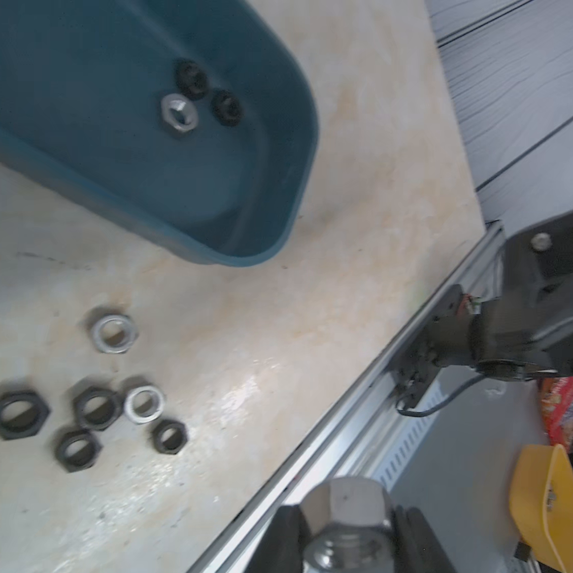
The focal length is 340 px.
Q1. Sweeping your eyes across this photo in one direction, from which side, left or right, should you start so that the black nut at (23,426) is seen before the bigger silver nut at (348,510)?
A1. Left

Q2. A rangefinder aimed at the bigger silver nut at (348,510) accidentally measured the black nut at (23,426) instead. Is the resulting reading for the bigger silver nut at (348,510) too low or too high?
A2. Too high

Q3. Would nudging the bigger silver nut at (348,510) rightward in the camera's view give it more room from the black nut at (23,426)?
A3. Yes

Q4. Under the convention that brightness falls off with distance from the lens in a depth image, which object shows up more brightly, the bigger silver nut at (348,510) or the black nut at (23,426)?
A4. The bigger silver nut

